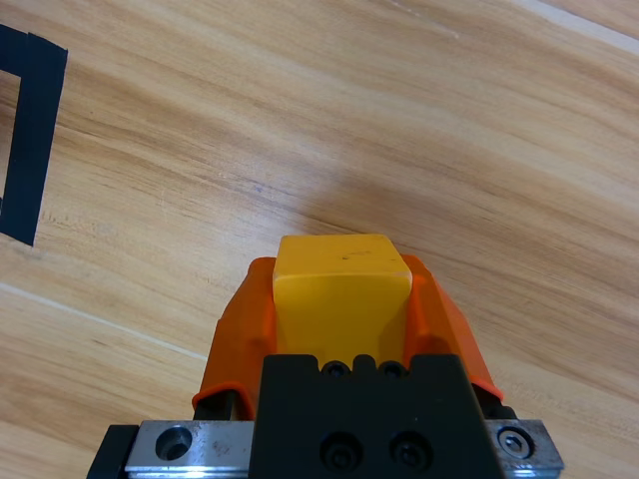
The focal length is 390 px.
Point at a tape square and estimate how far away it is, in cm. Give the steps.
Pixel: (29, 129)
Edge pixels: (33, 35), (33, 244)
Span in pixels = 244 - 35 = 209 px
Physical span ≈ 10.3 cm
Distance = focal length · physical span / span in pixels = 390 · 10.3 / 209 = 19.2 cm
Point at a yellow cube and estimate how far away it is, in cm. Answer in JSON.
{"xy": [341, 289], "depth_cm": 11.5}
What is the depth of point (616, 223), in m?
0.186
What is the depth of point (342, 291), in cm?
11.5
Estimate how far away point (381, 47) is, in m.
0.173
